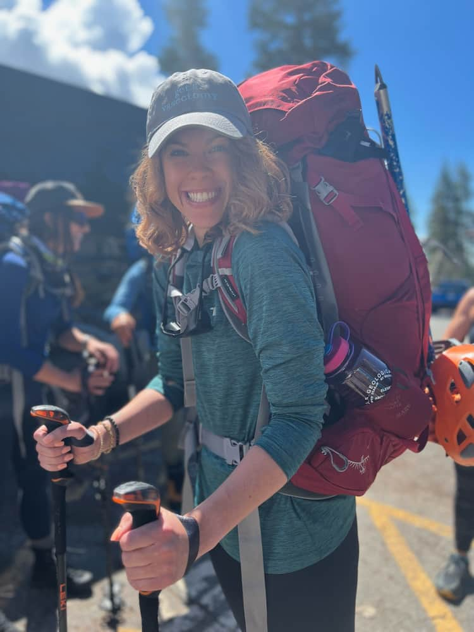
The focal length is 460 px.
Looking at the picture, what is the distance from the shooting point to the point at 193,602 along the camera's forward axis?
2.74 m

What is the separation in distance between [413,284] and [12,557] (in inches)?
130

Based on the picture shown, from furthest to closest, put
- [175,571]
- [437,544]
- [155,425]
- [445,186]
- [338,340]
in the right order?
1. [445,186]
2. [437,544]
3. [155,425]
4. [338,340]
5. [175,571]

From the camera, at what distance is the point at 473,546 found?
3.25 m

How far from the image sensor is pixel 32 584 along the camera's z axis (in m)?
2.86

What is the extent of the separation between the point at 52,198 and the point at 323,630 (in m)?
2.91

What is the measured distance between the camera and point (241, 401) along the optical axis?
4.24 ft

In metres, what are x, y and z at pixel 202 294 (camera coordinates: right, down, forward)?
(-0.10, -0.06, 1.30)

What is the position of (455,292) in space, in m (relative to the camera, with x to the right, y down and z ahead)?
(10.41, -1.13, 21.84)

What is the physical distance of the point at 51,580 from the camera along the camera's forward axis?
2834 millimetres

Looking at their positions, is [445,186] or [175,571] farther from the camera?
[445,186]

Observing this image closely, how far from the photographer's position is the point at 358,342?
1275 mm

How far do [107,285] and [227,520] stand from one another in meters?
5.53

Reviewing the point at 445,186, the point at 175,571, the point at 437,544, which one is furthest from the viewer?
the point at 445,186

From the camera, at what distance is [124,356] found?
3.92 meters

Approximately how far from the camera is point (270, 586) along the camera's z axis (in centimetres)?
126

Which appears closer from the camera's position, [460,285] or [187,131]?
[187,131]

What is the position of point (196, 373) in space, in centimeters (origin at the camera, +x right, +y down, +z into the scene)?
(-13, 18, 143)

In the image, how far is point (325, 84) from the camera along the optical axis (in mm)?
1333

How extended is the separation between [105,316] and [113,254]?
274 cm

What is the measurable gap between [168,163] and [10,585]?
2923mm

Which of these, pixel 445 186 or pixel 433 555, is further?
pixel 445 186

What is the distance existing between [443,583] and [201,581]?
1.49 m
